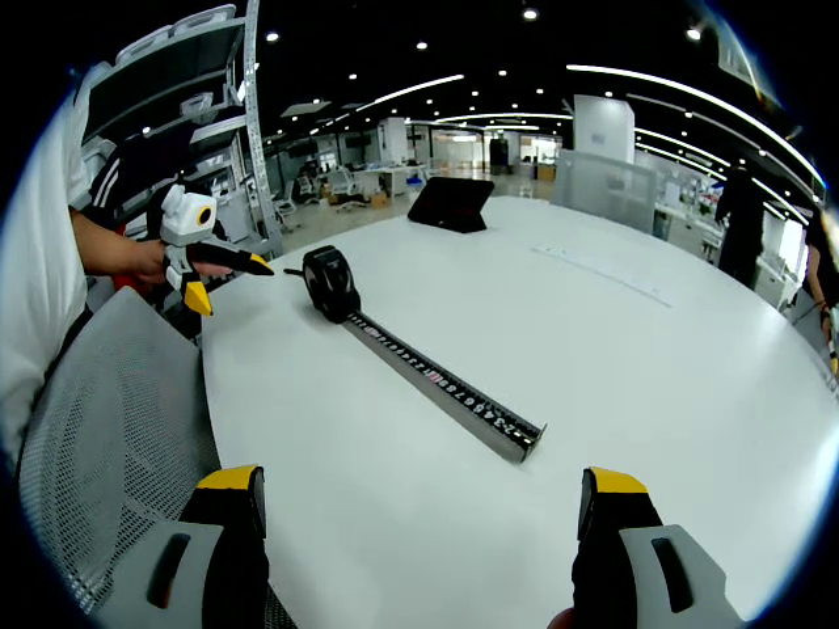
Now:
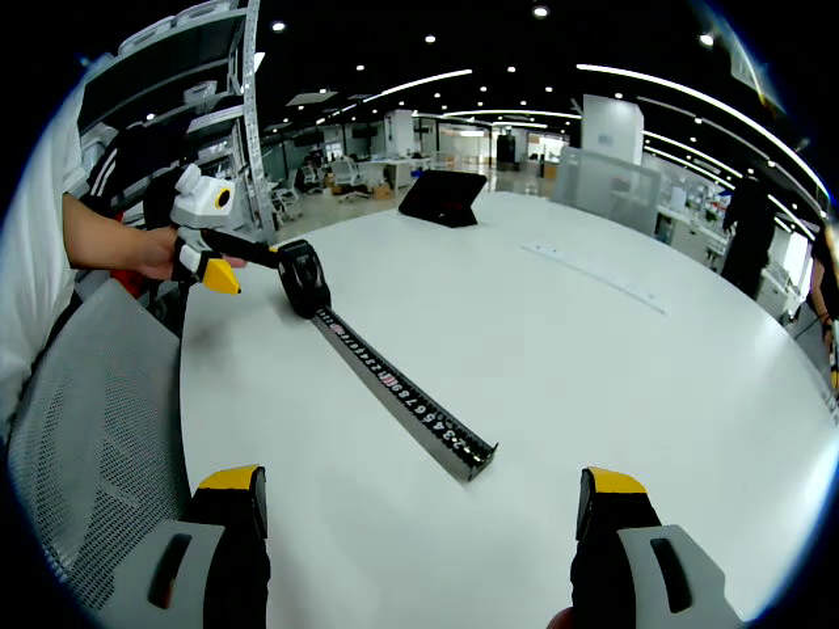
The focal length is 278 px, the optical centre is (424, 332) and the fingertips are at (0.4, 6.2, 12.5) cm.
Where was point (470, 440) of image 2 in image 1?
[519, 425]
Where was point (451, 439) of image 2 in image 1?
[502, 426]
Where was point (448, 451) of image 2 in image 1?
[501, 436]
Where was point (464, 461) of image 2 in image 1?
[518, 444]
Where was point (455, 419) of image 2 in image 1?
[503, 408]
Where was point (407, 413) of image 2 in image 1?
[457, 406]
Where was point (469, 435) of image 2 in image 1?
[519, 421]
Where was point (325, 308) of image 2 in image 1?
[356, 312]
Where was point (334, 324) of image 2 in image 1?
[368, 327]
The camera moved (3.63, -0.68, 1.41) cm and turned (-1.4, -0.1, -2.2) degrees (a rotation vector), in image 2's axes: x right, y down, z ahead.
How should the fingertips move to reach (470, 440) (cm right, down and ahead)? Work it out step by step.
Same point in image 1: (519, 425)
Lens distortion: too large to triangulate
Depth by eye ≈ 17.3 cm
Right of the camera ≈ 3.0 cm
Down from the camera ≈ 7.1 cm
Offset = (right, down, depth) - fingertips = (3.0, 7.1, 17.3) - (0.4, 6.2, 12.5) = (2.6, 0.9, 4.8) cm
Between the fingers? no
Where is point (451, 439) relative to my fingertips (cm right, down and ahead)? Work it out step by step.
Same point in image 1: (502, 426)
Lens distortion: too large to triangulate
Depth by eye ≈ 17.6 cm
Right of the camera ≈ 1.8 cm
Down from the camera ≈ 7.2 cm
Offset = (right, down, depth) - fingertips = (1.8, 7.2, 17.6) - (0.4, 6.2, 12.5) = (1.4, 1.0, 5.1) cm
Between the fingers? no
